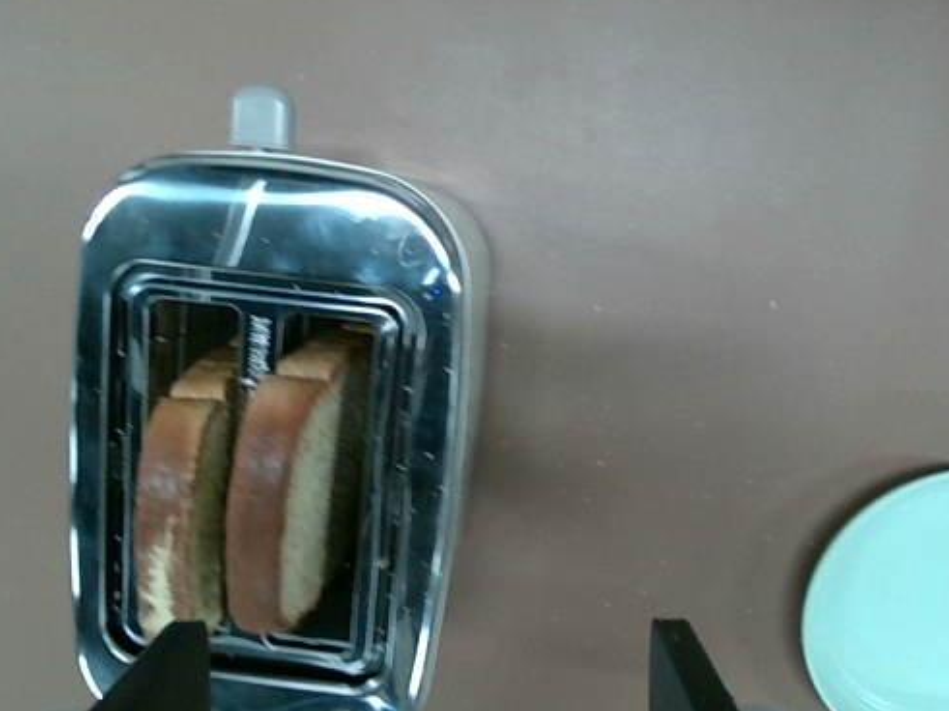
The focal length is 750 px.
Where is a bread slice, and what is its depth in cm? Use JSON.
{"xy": [294, 480], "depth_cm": 25.8}
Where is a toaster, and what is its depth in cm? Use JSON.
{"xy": [256, 246], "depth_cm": 27.5}
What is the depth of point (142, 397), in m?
0.293
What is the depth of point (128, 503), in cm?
29.8
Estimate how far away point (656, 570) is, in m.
0.483
